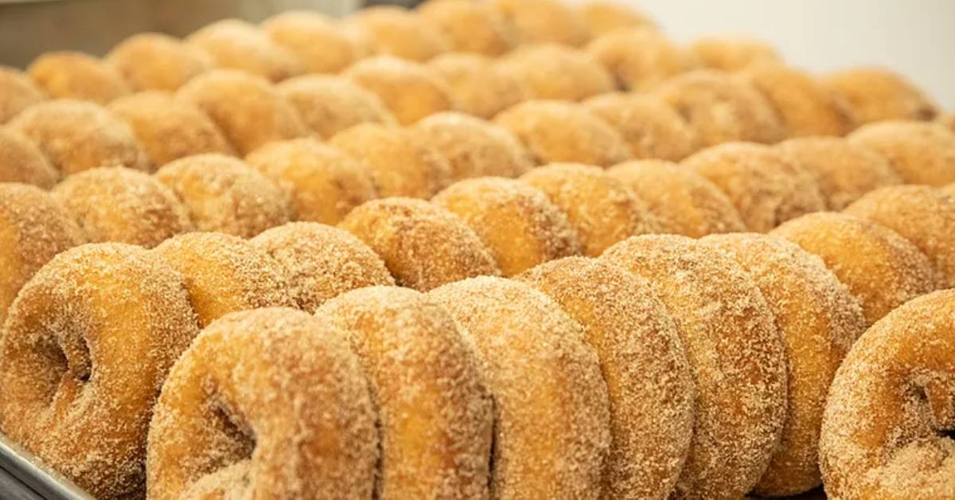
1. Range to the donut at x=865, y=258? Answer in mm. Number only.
768
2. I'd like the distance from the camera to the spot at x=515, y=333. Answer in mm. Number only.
653
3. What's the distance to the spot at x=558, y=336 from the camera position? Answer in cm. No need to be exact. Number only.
65
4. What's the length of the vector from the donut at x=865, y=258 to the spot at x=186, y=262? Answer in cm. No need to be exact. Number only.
30
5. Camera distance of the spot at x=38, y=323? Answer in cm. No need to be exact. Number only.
70
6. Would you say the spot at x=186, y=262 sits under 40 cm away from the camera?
no
